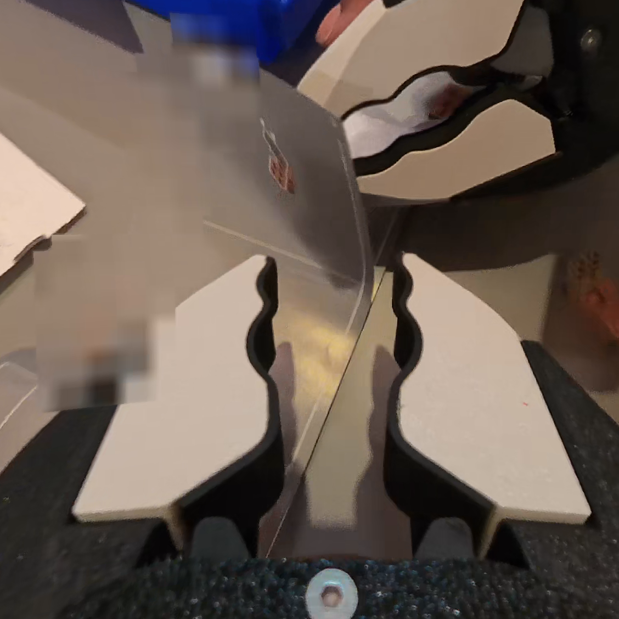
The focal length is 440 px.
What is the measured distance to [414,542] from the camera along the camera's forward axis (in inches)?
7.20

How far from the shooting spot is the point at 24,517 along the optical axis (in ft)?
0.210

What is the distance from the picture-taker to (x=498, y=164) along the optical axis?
156mm

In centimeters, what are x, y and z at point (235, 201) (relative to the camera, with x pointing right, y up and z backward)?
(-3.6, 5.6, -22.8)

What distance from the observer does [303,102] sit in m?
0.145

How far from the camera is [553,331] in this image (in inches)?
8.02

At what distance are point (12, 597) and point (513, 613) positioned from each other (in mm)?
58

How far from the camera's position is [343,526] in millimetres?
189

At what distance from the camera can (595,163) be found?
6.09 inches

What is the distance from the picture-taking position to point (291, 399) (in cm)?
20.0

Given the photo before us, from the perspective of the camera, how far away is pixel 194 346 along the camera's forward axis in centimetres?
9.2

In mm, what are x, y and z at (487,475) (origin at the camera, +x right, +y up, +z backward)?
(27, -25, -65)

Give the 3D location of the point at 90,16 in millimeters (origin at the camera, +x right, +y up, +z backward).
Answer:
(-127, 174, -266)
